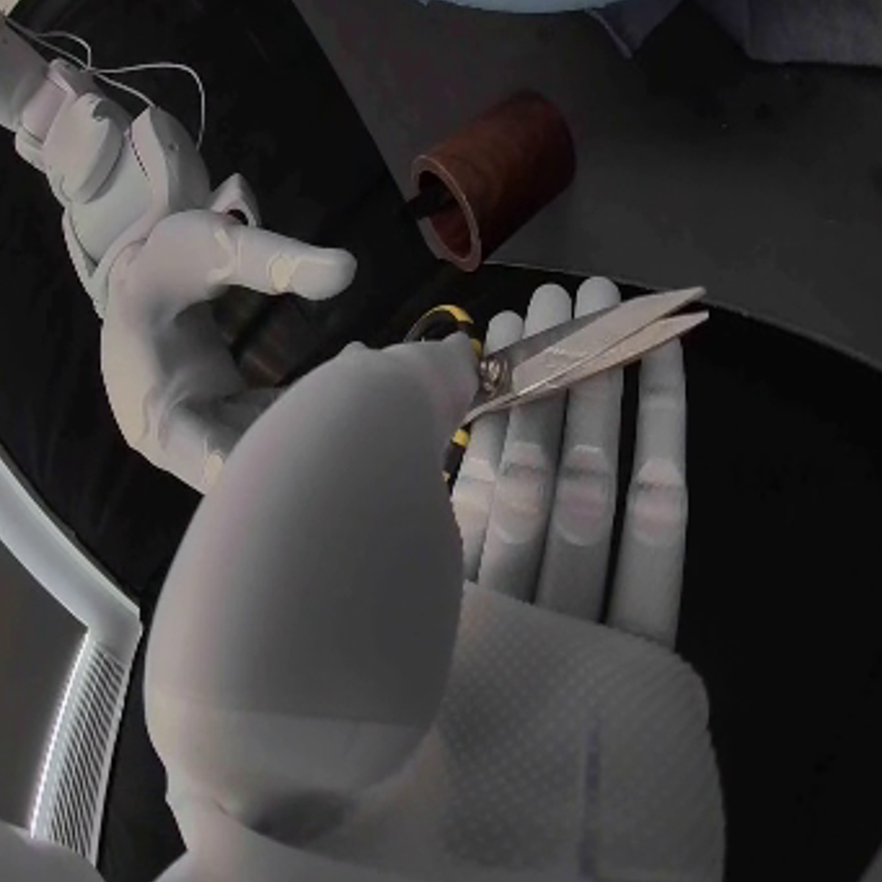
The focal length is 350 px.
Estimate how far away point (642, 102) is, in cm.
13.9
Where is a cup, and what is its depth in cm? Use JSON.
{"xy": [487, 177], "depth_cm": 20.2}
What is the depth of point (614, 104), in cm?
15.7
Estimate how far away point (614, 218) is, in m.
0.209
